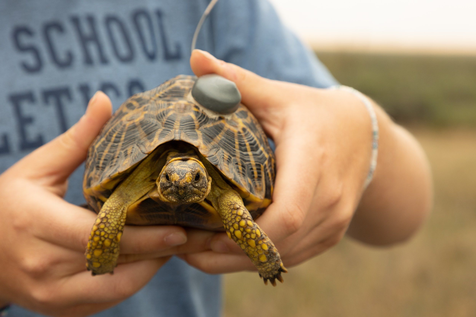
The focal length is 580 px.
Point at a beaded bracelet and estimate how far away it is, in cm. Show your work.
Position in the image: (373, 129)
Opposite edges: (356, 90), (370, 183)
Apparent size = √((370 − 356)² + (183 − 90)²) = 94 px
Actual size ≈ 6.0 cm
Depth = focal length × actual size ÷ apparent size = 580 × 6.0 ÷ 94 = 37.0 cm
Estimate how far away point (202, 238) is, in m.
0.325
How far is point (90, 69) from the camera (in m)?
0.382
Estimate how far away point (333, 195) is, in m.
0.324
